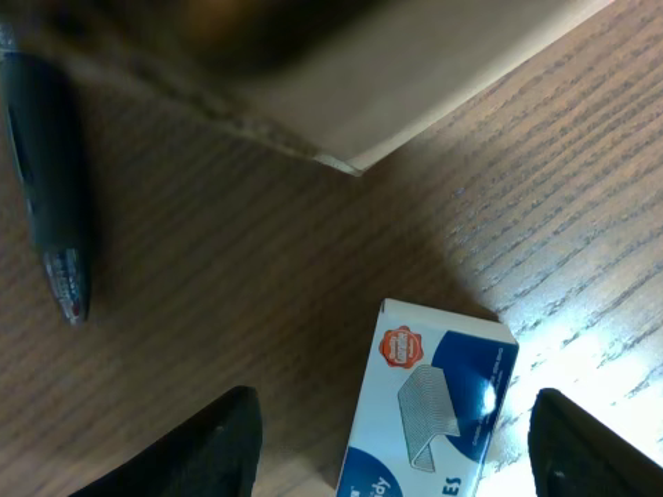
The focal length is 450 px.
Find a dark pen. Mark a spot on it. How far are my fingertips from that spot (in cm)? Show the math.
Where the fingertips would meet: at (387, 407), depth ≈ 9.5 cm
Dark pen: at (42, 164), depth ≈ 9.3 cm
Ahead = object depth - fingertip depth = 9.3 - 9.5 = -0.2 cm
Right of the fingertips ≈ -7.3 cm
Down from the fingertips ≈ -5.1 cm
Distance = sqrt(ahead^2 + right^2 + down^2) = sqrt((-0.2)^2 + (-7.3)^2 + (-5.1)^2) = 8.9 cm
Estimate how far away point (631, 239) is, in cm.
10.5
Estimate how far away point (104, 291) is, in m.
0.105
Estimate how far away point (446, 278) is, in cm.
10.6
